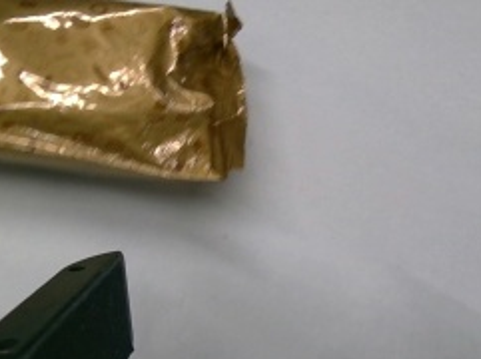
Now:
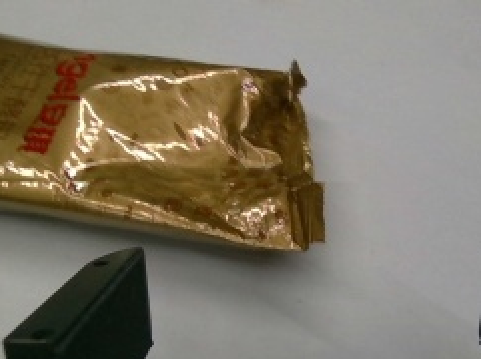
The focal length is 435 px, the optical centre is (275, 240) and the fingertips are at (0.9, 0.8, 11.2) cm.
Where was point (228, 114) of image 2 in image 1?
[154, 56]
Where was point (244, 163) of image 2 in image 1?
[173, 108]
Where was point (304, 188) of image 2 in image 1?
[226, 121]
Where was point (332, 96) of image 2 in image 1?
[270, 44]
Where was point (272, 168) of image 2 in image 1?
[202, 112]
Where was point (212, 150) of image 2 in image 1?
[137, 95]
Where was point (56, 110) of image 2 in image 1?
out of view
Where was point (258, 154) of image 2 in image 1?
[187, 98]
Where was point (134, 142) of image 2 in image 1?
[47, 85]
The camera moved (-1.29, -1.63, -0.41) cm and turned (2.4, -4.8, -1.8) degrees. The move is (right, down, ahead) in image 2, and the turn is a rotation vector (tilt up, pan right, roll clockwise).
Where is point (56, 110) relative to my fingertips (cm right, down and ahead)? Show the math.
Match in image 1: out of view, so can't triangulate
Depth by eye ≈ 15.3 cm
Right of the camera = (x - centre x) · depth / focal length = (56 - 275) · 15.3 / 435 = -7.7 cm
Down from the camera = (y - centre y) · depth / focal length = (110 - 240) · 15.3 / 435 = -4.6 cm
From the fingertips = (right, down, depth) - fingertips = (-7.7, -4.6, 15.3) - (0.9, 0.8, 11.2) = (-8.6, -5.4, 4.1) cm
Between the fingers? no
